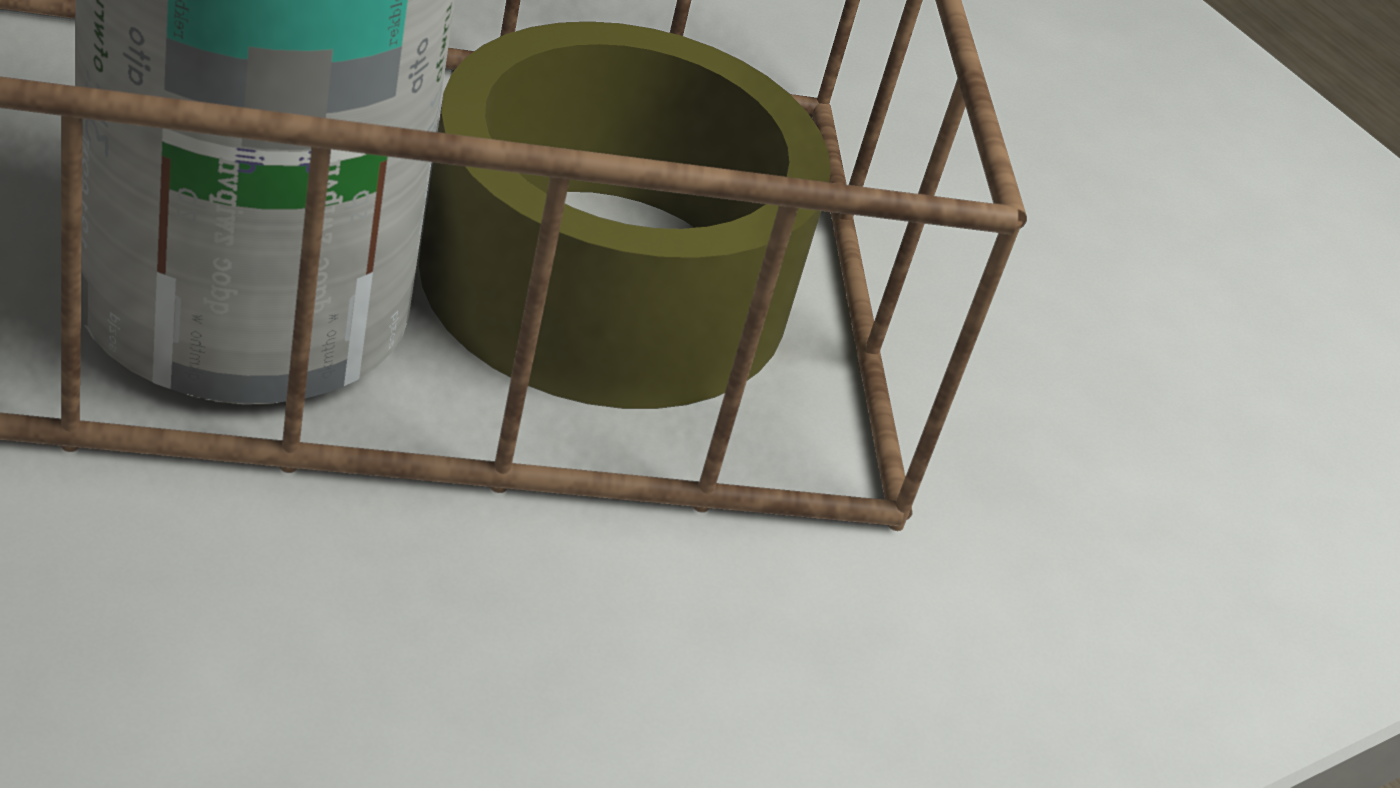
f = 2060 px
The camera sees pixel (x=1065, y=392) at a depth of fifty-four centimetres.
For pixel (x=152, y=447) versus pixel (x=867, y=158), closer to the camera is pixel (x=152, y=447).
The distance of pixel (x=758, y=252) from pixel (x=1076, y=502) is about ten centimetres.
